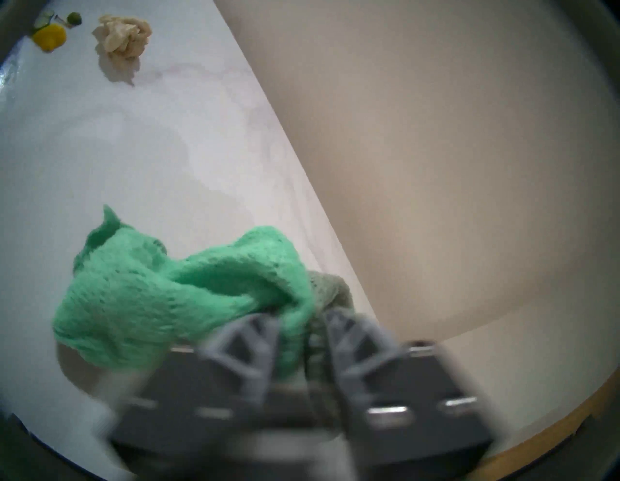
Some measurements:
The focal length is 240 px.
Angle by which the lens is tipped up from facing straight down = 74°
